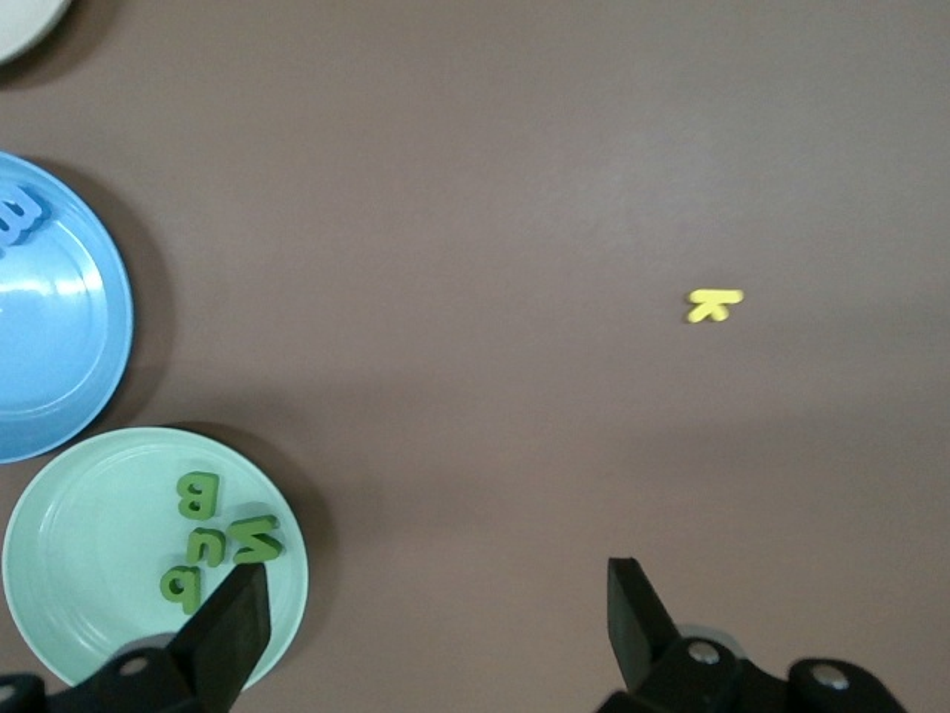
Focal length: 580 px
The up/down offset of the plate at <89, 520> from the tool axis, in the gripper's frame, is 7.7 cm down.
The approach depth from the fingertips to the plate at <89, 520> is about 22.2 cm.
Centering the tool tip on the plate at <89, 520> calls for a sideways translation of 25.4 cm to the left.
